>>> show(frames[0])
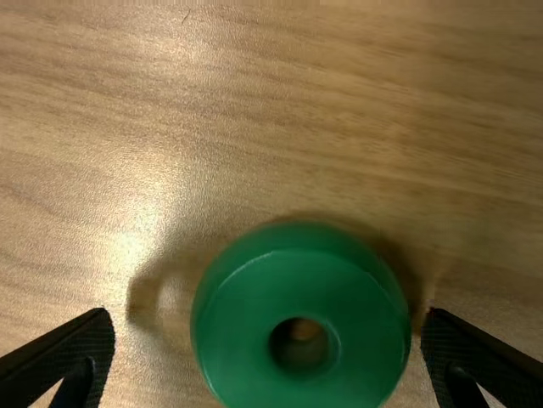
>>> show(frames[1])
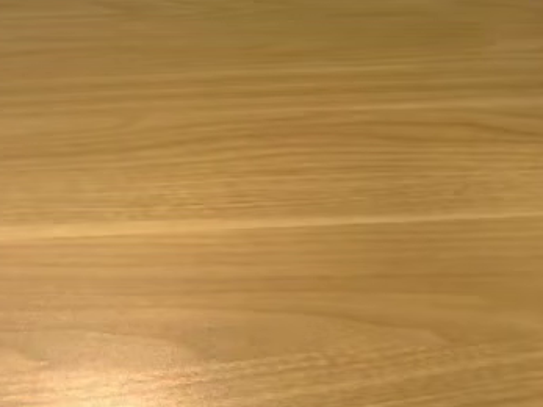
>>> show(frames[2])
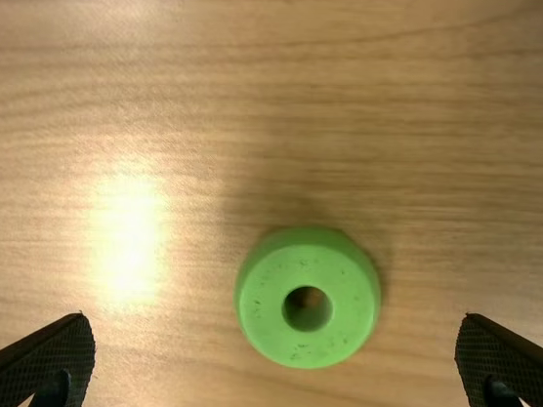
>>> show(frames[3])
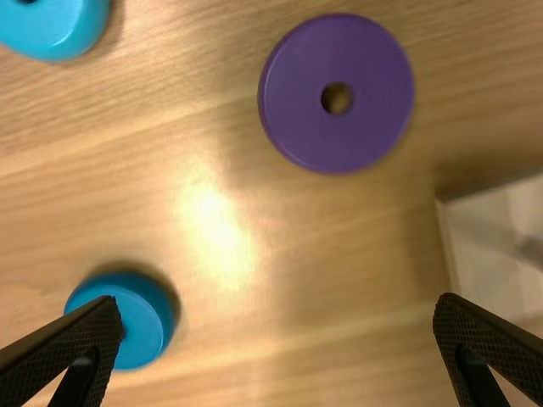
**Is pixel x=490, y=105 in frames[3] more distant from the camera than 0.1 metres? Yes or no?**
yes

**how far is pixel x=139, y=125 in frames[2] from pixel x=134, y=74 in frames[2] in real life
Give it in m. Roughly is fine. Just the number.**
0.02

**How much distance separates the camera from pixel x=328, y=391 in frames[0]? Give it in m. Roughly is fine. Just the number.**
0.08

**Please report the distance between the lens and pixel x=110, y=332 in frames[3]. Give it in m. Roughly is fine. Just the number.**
0.08

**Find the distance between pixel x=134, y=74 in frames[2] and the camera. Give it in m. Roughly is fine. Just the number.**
0.14

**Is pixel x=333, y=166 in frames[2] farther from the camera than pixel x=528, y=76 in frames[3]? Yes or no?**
no

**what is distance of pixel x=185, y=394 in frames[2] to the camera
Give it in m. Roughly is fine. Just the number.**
0.17

